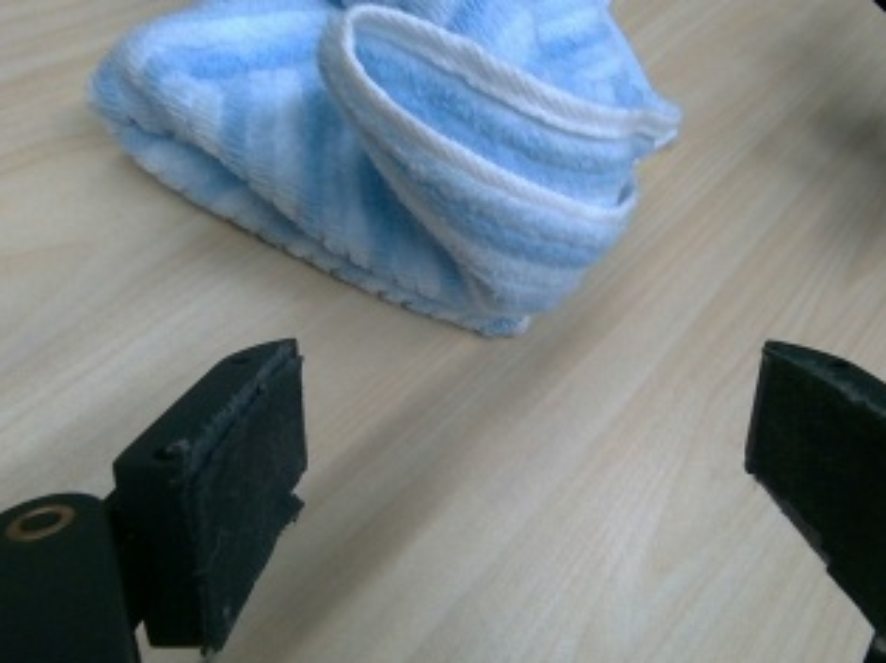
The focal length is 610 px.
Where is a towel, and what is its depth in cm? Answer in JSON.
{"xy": [413, 139], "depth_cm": 11.5}
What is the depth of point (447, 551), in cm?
15.7
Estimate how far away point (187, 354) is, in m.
0.154
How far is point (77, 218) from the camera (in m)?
0.158
